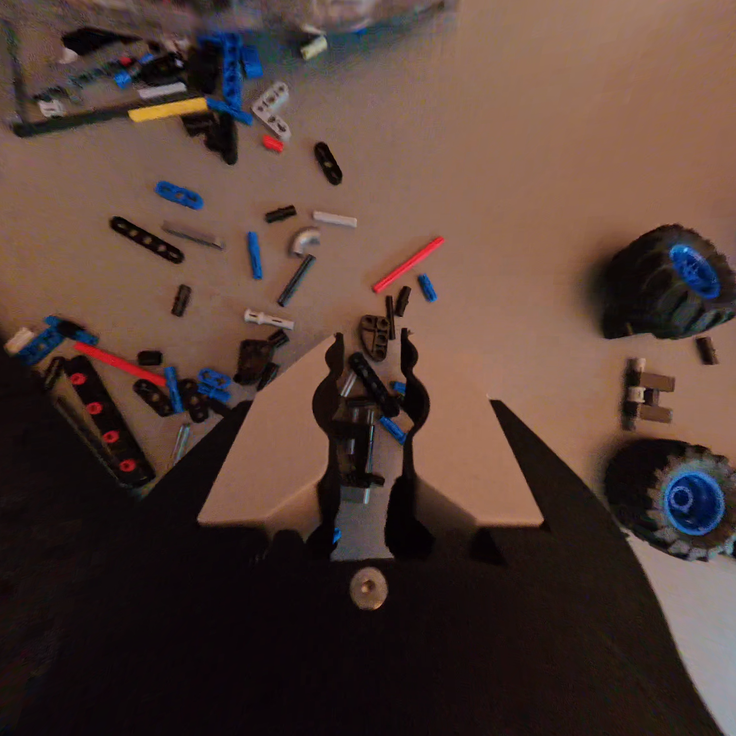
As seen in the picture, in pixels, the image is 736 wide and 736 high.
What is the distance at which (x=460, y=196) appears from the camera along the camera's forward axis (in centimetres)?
18.5

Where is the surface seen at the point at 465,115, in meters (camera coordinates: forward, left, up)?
(0.188, -0.058, 0.149)

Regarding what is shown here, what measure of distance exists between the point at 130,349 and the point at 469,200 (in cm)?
20.5

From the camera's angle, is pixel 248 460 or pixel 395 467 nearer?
pixel 248 460

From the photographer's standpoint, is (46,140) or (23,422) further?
(46,140)

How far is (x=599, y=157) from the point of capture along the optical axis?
190mm

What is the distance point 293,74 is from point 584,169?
0.180 meters

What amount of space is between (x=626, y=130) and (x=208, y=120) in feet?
0.801

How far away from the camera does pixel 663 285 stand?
14.7 centimetres

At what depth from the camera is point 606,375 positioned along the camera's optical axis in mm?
183

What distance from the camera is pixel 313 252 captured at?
7.05 inches

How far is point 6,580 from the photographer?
0.141m

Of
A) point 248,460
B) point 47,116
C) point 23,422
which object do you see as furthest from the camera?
point 47,116

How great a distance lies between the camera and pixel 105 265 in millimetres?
173

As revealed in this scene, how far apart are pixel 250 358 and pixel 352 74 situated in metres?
0.174

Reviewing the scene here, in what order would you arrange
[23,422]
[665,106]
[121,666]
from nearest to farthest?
1. [121,666]
2. [23,422]
3. [665,106]

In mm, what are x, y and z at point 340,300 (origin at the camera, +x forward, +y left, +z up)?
(178, 15, 37)

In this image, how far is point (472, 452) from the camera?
0.077 meters

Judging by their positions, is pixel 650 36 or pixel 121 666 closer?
pixel 121 666

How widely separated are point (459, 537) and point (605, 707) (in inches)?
1.02

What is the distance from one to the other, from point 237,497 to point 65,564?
0.142 metres

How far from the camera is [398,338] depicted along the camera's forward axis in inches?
7.03

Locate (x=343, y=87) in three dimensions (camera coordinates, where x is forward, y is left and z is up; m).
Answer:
(0.185, 0.014, 0.162)
